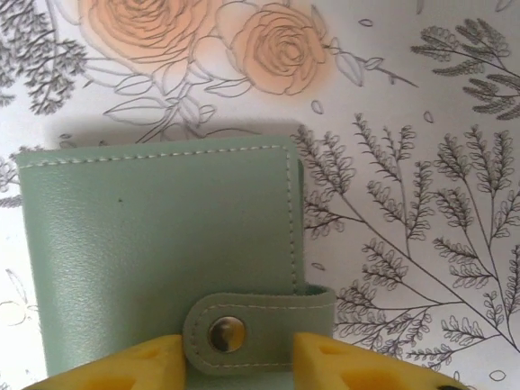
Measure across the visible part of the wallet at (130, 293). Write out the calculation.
Real size ≈ 7.1 cm
Endpoints: (37, 300), (305, 281)
Size in the image = √((305 − 37)² + (300 − 281)²) = 269 px
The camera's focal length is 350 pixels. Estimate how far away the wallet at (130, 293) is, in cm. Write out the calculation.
Depth = focal length × real size ÷ size in the image = 350 × 7.1 ÷ 269 = 9.2 cm
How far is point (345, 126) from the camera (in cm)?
11.1
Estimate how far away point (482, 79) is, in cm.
11.4
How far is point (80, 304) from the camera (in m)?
0.090
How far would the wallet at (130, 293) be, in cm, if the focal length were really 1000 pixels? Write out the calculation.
Depth = focal length × real size ÷ size in the image = 1000 × 7.1 ÷ 269 = 26.4 cm
